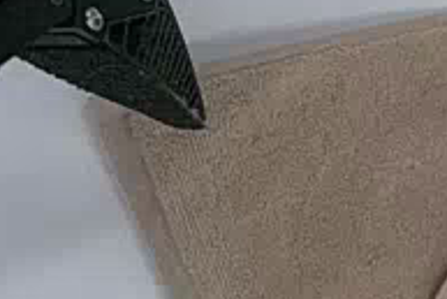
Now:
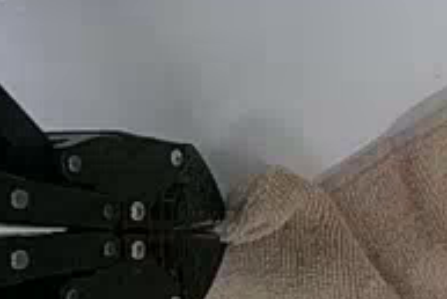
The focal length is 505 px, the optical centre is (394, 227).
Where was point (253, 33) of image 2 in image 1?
out of view
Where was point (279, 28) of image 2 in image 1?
out of view
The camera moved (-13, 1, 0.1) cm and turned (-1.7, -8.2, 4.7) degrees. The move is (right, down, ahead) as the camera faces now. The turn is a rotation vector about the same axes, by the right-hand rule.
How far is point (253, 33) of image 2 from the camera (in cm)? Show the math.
Same point in image 1: out of view, so can't triangulate
Depth ~ 19.9 cm
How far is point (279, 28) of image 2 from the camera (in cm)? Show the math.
Same point in image 1: out of view, so can't triangulate
Depth ~ 20.2 cm
